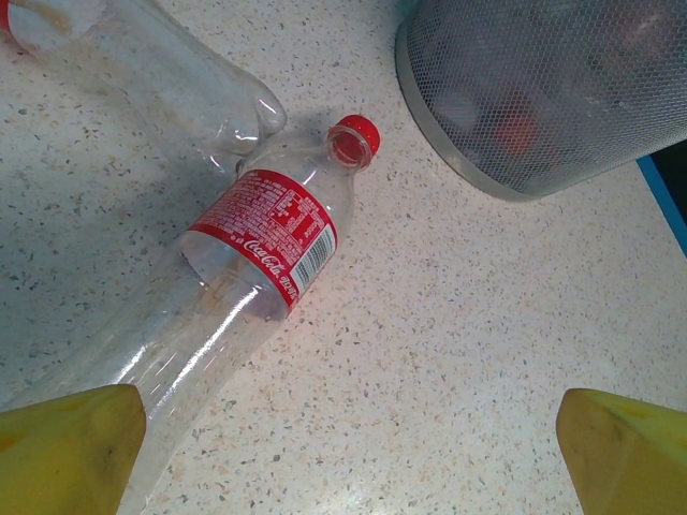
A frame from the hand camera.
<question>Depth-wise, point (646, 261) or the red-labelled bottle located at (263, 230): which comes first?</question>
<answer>The red-labelled bottle located at (263, 230)</answer>
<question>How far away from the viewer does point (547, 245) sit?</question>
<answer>37.5 cm</answer>
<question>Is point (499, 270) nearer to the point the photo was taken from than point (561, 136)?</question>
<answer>Nope</answer>
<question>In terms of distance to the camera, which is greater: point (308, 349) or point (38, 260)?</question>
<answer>Point (308, 349)</answer>
